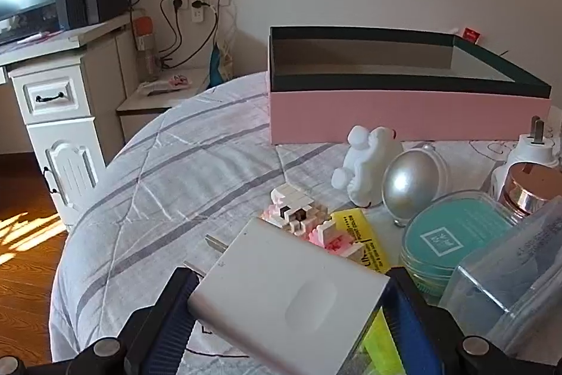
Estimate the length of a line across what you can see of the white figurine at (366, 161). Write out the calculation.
Actual size ≈ 4.9 cm
Edges: (351, 199), (382, 126)
Size in pixels = √((382 − 351)² + (199 − 126)²) = 79 px
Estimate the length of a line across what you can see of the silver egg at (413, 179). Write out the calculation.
Actual size ≈ 3.9 cm
Edges: (385, 204), (436, 160)
Size in pixels = √((436 − 385)² + (204 − 160)²) = 67 px
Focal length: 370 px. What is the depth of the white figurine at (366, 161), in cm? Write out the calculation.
Depth = focal length × actual size ÷ size in pixels = 370 × 4.9 ÷ 79 = 22.9 cm
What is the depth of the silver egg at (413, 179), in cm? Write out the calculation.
Depth = focal length × actual size ÷ size in pixels = 370 × 3.9 ÷ 67 = 21.5 cm
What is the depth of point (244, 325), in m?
0.096
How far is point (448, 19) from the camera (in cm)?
137.5
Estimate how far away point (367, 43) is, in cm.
49.1
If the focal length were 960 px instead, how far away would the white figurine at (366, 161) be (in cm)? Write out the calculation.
Depth = focal length × actual size ÷ size in pixels = 960 × 4.9 ÷ 79 = 59.5 cm
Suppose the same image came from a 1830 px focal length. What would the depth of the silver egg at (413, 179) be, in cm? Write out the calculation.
Depth = focal length × actual size ÷ size in pixels = 1830 × 3.9 ÷ 67 = 106.5 cm
